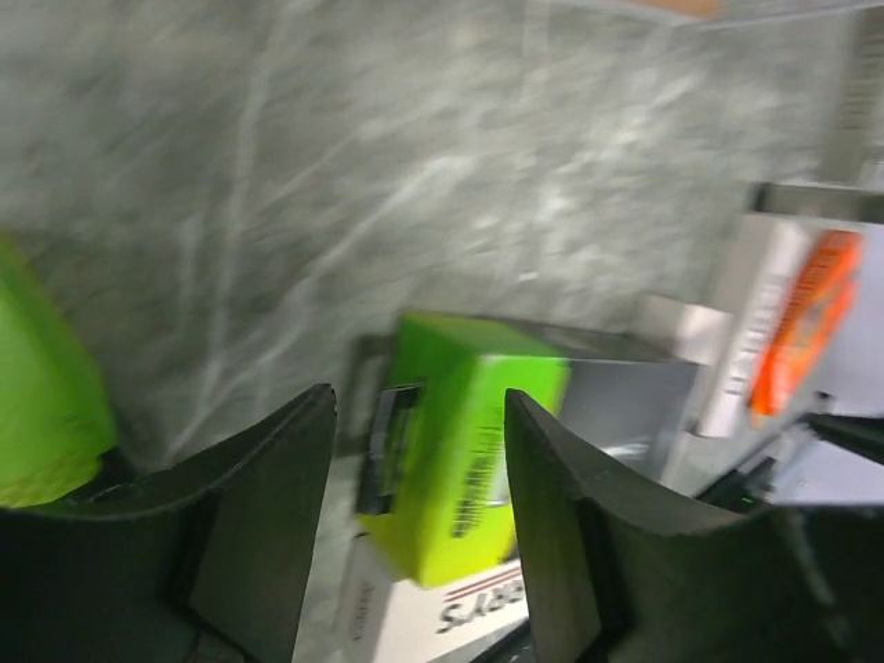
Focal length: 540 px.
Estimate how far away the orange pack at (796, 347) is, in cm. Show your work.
Real size ≈ 20.4 cm
Edge pixels: (762, 416), (854, 232)
Apparent size = √((854 - 762)² + (416 - 232)²) = 206 px
Depth = focal length × real size / apparent size = 540 × 20.4 / 206 = 53.5 cm
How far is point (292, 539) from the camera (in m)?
0.11
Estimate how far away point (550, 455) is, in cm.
9.6
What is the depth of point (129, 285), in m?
0.16
